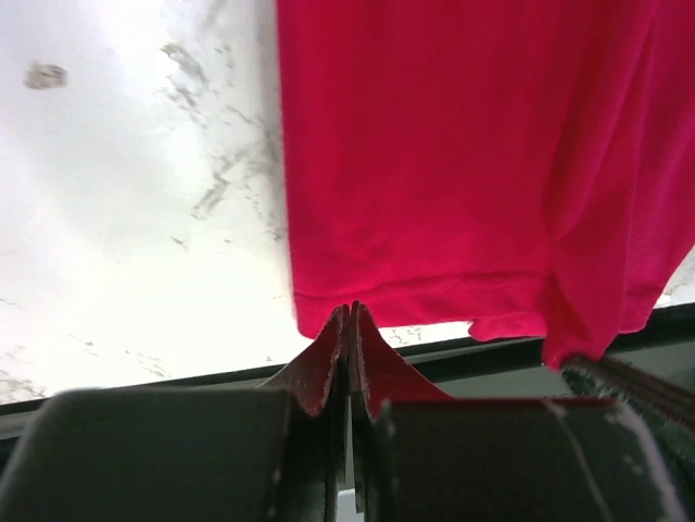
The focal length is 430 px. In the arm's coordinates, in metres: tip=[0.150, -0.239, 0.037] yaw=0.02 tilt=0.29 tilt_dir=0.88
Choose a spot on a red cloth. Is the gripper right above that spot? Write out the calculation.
Red cloth: pixel (491, 154)
Spot straight below the gripper: (337, 272)
Offset right in the picture ≈ 0.057 m
Offset up in the picture ≈ 0.044 m
Picture right, in the arm's axes = (cos(yaw), sin(yaw)) = (cos(0.02), sin(0.02)) = (1.000, 0.020)
Picture up, in the arm's axes = (-sin(yaw), cos(yaw)) = (-0.020, 1.000)
Move = offset right × picture right + offset up × picture up = 0.057 × (1.000, 0.020) + 0.044 × (-0.020, 1.000) = (0.056, 0.045) m
Goal = tip + move = (0.150, -0.239) + (0.056, 0.045) = (0.206, -0.194) m
Distance to move = √(0.056² + 0.045²) = 0.072 m
Lined up (within 0.02 m)? 0.072 ≥ 0.02, so no
